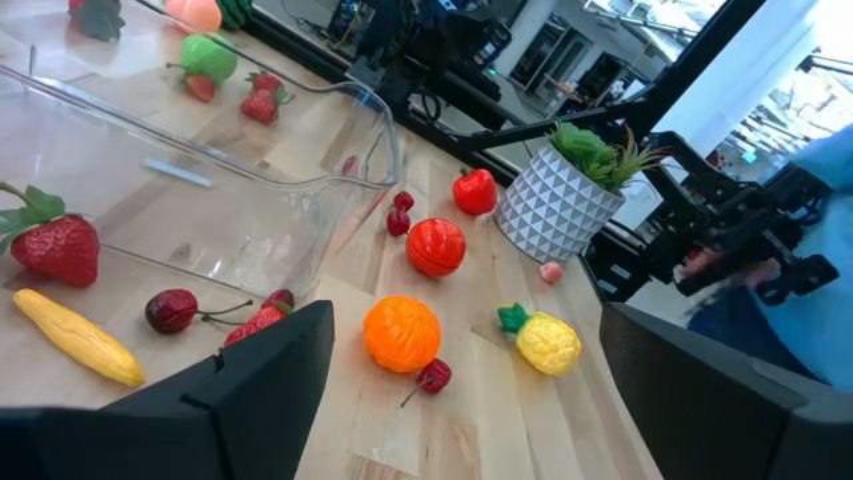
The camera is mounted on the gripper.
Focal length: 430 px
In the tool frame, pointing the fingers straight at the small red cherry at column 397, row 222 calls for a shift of 3.7 centimeters to the left and 4.4 centimeters down.
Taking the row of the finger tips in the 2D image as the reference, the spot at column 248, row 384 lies below it.
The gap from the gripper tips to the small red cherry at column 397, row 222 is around 23.8 centimeters.
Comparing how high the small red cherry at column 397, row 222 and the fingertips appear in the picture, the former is higher.
